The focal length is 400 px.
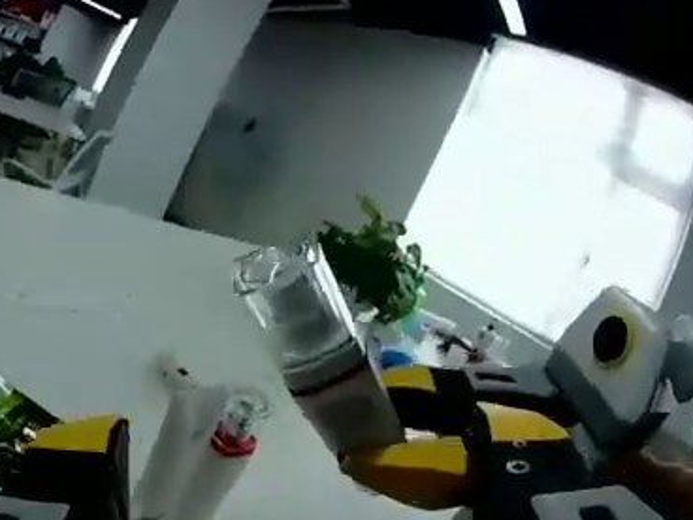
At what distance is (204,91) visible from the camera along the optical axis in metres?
2.849

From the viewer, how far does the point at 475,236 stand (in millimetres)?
2514

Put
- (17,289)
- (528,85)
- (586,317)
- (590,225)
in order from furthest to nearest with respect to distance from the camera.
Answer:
(528,85) → (590,225) → (17,289) → (586,317)

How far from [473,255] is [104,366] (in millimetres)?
2360

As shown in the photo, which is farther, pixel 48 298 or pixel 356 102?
pixel 356 102

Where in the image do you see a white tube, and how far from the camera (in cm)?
(183, 445), 24.5 cm

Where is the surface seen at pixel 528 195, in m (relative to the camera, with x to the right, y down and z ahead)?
(1.179, -0.394, 2.355)

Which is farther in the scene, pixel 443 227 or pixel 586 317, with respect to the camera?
pixel 443 227

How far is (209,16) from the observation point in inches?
99.85

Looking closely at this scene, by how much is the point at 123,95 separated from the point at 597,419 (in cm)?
315.7

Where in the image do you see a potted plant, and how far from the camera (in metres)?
(375,259), 1.076 metres

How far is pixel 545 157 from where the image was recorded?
7.583 ft

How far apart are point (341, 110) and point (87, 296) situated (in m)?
2.865

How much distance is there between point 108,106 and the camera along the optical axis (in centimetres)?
253.8

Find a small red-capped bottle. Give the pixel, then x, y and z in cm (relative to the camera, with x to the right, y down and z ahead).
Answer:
(234, 432), at (-8.5, 13.9, 28.8)

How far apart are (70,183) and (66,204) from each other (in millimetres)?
1094

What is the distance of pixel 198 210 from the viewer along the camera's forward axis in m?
3.710

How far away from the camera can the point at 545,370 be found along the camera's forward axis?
21.2cm

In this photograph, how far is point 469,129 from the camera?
8.553 ft

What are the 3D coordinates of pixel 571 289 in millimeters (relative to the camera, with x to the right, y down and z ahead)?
(1373, 196, 2144)
